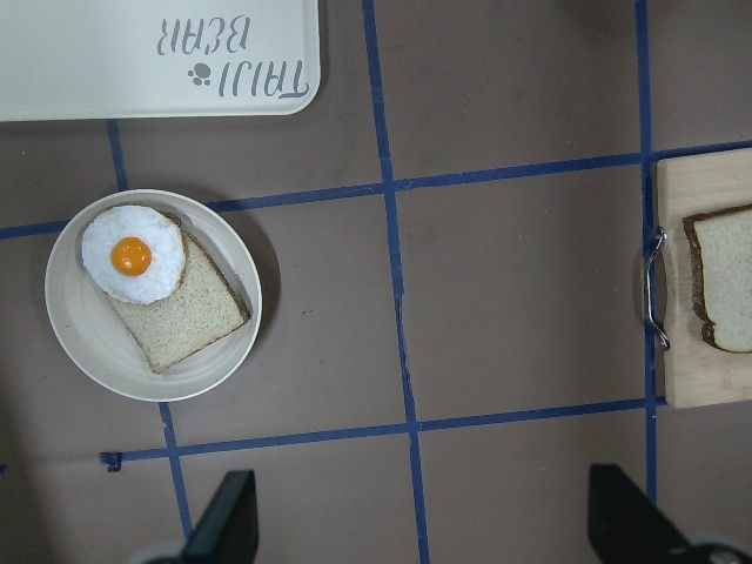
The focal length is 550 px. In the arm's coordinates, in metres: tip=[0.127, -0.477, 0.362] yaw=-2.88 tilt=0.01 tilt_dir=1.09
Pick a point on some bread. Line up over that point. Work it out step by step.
Bread: pixel (719, 235)
Spot straight below the gripper: (394, 297)
Error right in the picture: about 0.289 m
Error up in the picture: about 0.053 m
Picture right, in the arm's axes = (cos(yaw), sin(yaw)) = (cos(-2.88), sin(-2.88)) = (-0.966, -0.259)
Picture up, in the arm's axes = (-sin(yaw), cos(yaw)) = (0.259, -0.966)
Move = error right * picture right + error up * picture up = 0.289 * (-0.966, -0.259) + 0.053 * (0.259, -0.966) = (-0.265, -0.126) m
Target = tip + move = (0.127, -0.477) + (-0.265, -0.126) = (-0.138, -0.603) m
Distance to move = sqrt((-0.265)^2 + (-0.126)^2) = 0.293 m
Lined up already (within 0.02 m)? 0.293 >= 0.02, so no
